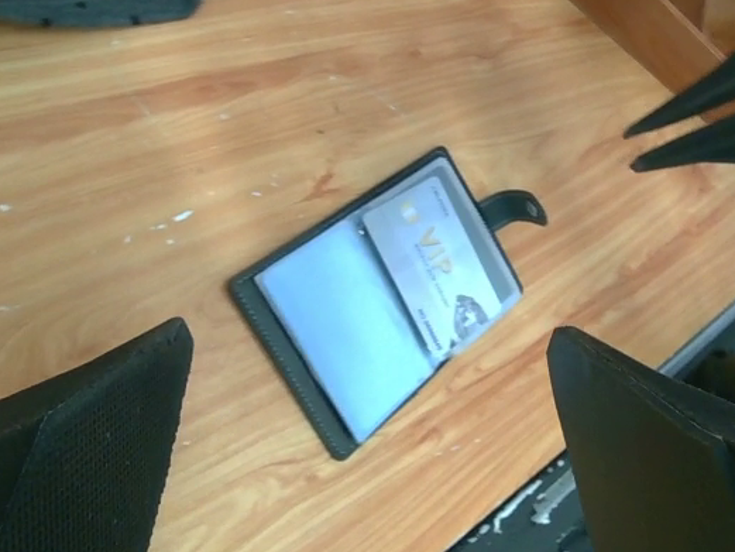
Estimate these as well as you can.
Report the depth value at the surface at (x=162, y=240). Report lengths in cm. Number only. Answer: 27.1
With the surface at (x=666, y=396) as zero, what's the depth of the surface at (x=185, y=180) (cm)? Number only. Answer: 18.1
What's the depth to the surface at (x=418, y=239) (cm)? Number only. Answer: 32.5
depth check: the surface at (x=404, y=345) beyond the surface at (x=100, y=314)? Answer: Yep.
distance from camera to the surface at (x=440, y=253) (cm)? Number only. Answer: 33.0
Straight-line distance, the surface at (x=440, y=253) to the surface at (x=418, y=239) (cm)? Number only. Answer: 1.6
